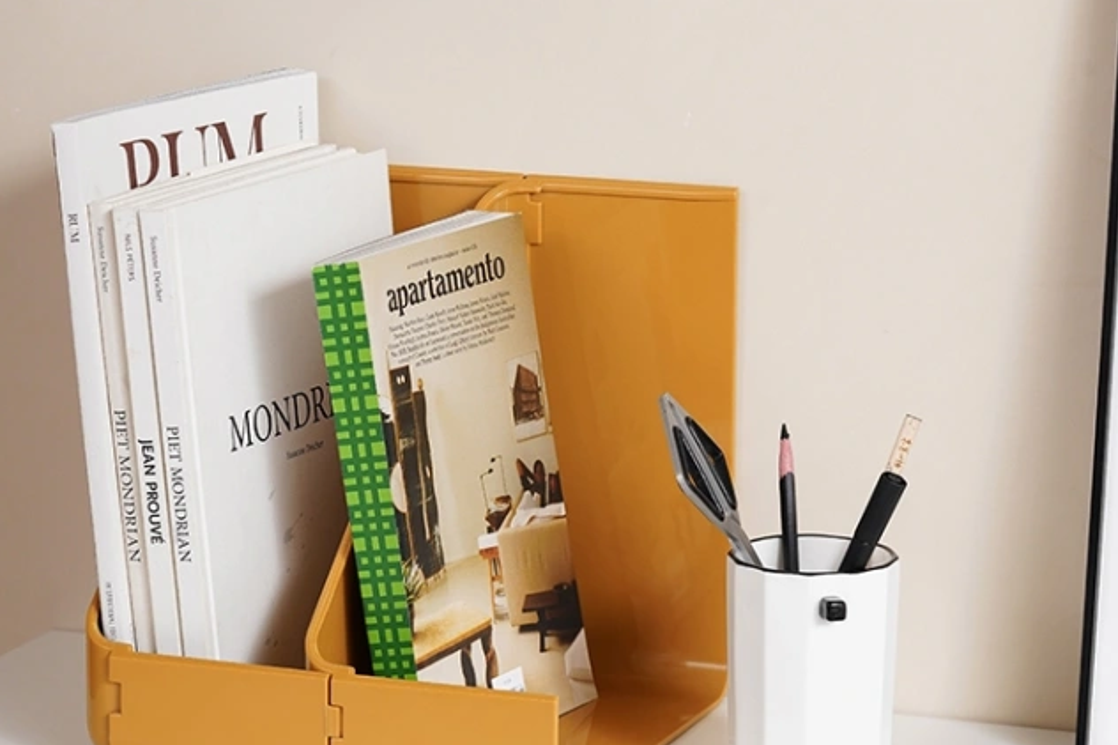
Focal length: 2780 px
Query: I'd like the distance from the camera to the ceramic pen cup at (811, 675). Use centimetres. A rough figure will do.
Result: About 117 cm.
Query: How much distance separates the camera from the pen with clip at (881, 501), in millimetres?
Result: About 1191 mm.
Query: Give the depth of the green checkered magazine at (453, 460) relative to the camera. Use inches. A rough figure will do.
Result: About 49 in.
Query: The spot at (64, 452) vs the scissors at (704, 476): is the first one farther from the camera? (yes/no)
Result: Yes.
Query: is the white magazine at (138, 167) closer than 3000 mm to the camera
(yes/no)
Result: Yes.
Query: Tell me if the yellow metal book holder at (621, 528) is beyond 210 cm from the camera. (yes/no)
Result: No.
